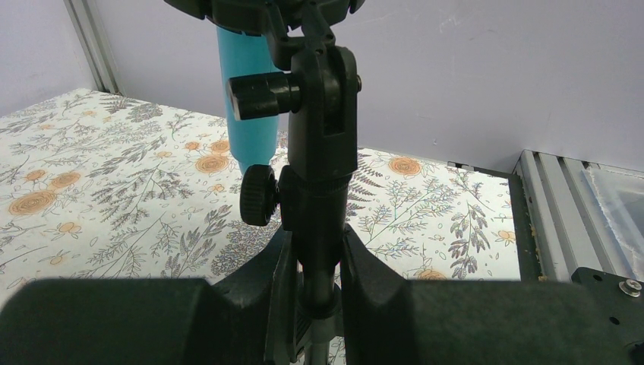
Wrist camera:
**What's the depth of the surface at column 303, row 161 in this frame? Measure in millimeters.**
96

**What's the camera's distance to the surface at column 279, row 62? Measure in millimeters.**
97

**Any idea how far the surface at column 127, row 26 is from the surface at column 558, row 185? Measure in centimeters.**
69.2

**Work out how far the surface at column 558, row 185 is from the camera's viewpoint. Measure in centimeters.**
38.5

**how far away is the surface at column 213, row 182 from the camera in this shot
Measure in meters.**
0.370

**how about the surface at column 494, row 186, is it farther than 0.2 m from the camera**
yes

